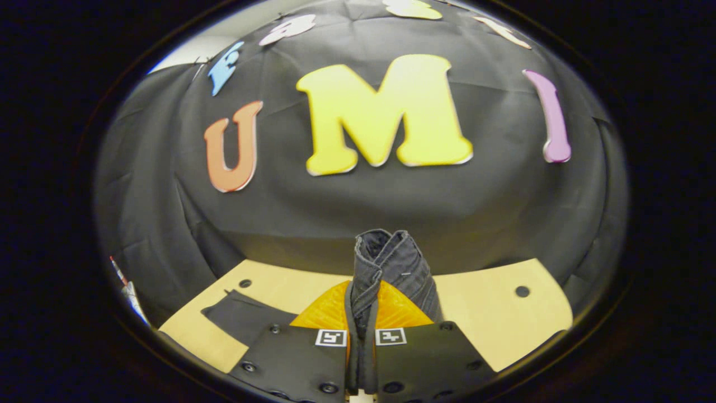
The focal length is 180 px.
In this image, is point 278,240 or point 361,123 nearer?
point 361,123

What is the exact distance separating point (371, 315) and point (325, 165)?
0.440m

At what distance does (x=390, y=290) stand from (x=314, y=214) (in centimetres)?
45.0

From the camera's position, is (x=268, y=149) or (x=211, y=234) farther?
(x=211, y=234)

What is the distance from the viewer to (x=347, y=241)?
1.736 feet

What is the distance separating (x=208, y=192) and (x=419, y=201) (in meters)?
0.820

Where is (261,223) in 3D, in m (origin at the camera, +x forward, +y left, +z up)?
(0.583, 0.357, -0.073)

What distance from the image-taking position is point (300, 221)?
547 mm

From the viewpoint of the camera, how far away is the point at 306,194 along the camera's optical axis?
51.2cm

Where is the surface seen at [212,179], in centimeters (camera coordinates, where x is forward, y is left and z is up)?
(55.7, 61.9, 12.5)

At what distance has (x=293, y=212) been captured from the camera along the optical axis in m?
0.547

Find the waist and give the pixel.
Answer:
(386, 263)

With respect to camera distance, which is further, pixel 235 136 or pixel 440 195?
pixel 235 136

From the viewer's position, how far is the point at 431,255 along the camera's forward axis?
0.488 metres

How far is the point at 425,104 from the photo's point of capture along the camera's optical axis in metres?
0.356

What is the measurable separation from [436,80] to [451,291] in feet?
2.148

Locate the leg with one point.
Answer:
[245, 313]

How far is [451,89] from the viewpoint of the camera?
0.322 meters

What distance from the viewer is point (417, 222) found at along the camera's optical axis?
1.497 feet
